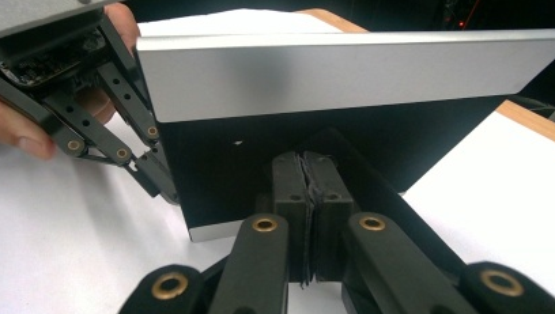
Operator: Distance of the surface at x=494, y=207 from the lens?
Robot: 25.3 cm
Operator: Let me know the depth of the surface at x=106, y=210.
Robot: 21.4 cm
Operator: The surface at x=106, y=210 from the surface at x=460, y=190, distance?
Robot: 29.2 cm
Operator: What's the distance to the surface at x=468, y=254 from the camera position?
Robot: 21.8 cm
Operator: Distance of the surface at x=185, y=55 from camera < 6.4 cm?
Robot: no
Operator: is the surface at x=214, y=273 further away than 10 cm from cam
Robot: no
